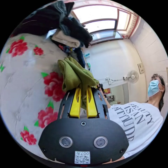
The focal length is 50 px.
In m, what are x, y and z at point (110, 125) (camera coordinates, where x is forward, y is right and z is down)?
(0.041, 0.029, 0.047)

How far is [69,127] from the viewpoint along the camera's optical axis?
0.040 m

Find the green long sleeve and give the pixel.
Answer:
(75,75)

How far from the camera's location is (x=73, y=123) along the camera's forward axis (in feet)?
0.148

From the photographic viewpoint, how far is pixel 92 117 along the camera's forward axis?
61mm

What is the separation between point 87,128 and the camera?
41 mm

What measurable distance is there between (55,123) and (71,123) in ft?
0.067

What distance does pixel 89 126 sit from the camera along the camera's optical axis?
43 millimetres

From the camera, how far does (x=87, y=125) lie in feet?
0.145

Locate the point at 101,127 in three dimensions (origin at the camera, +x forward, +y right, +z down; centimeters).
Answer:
(4.1, 1.9, 4.7)

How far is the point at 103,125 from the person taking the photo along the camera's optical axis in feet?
0.139

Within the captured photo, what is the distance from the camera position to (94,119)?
0.049 metres
